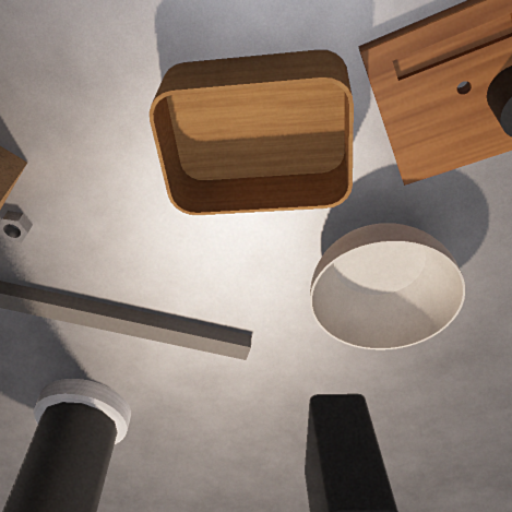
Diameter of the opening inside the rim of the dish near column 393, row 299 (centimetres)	9.6
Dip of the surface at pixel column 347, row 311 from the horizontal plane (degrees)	60
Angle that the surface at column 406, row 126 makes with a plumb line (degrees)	90
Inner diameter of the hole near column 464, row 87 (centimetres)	0.8
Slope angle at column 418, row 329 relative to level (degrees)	82
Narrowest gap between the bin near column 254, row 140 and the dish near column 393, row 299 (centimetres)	3.2
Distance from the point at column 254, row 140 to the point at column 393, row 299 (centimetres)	16.3
